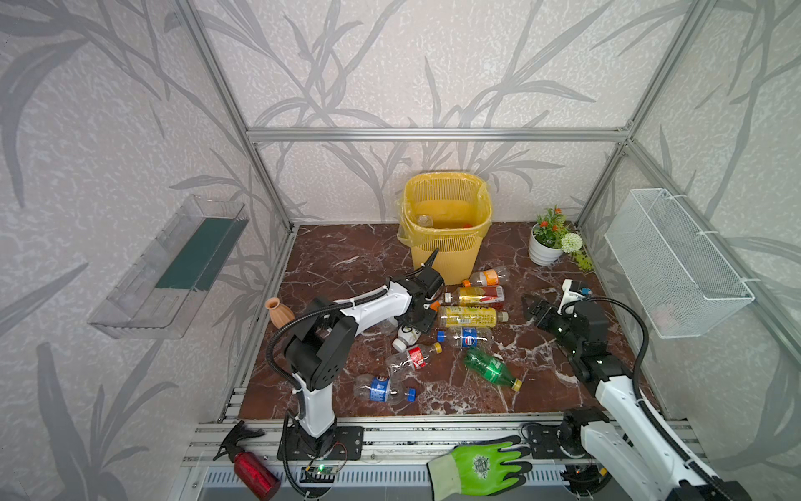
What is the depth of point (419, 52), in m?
0.808
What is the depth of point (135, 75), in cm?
61.5
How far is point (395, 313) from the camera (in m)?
0.638
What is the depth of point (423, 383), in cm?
84.6
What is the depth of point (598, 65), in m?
0.834
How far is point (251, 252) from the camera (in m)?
1.031
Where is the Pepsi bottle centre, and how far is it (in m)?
(462, 337), 0.871 m
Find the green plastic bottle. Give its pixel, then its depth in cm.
(493, 368), 81.2 cm
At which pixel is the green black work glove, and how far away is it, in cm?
(487, 468), 70.4 cm
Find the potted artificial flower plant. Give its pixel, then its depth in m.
(552, 235), 1.000 m
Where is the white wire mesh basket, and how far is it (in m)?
(698, 291), 0.607 m
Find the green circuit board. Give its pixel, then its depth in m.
(325, 471), 0.716 m
